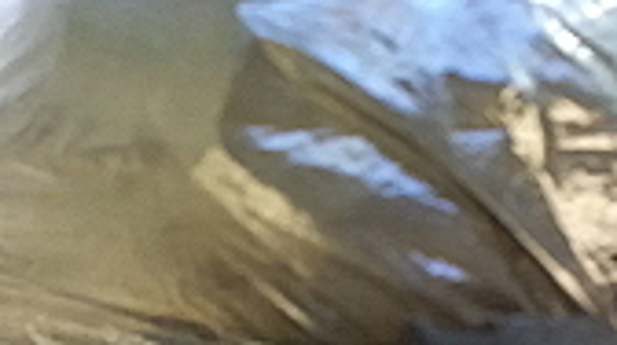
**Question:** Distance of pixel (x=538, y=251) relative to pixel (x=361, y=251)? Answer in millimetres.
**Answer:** Best guess: 128mm.

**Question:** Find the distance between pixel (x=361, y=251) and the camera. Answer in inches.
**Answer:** 9.6in or so.

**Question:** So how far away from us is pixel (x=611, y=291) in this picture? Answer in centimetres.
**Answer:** It's roughly 24.3cm from the lens.

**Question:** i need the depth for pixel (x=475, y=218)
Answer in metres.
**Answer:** It's roughly 0.238m from the lens.

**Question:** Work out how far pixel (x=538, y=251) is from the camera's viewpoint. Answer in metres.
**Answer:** The camera is 0.242m from pixel (x=538, y=251).

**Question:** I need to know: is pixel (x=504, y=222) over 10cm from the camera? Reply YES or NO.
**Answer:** YES.

